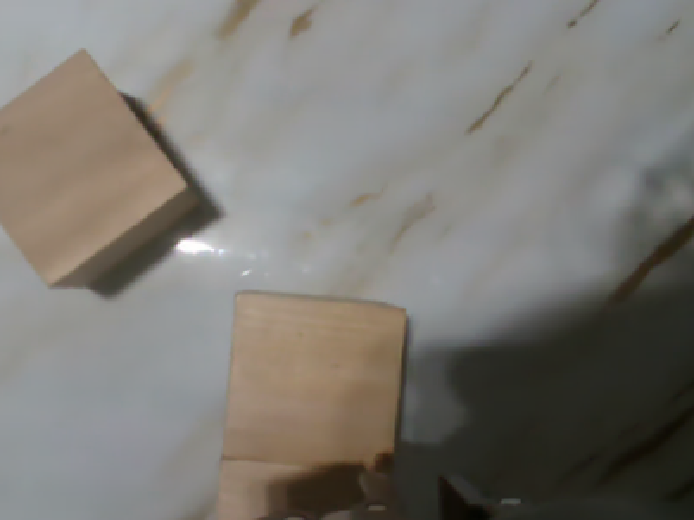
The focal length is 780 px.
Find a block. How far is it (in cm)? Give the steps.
Pixel: (63, 163)
Opposite edges: (5, 228), (142, 125)
Size in the image = √((142 - 5)² + (228 - 125)²) = 171 px
Physical size ≈ 5.9 cm
Distance from the camera = focal length × physical size / size in the image = 780 × 5.9 / 171 = 26.9 cm
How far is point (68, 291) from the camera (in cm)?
32.9
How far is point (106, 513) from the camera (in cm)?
33.2
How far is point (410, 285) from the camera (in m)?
0.330
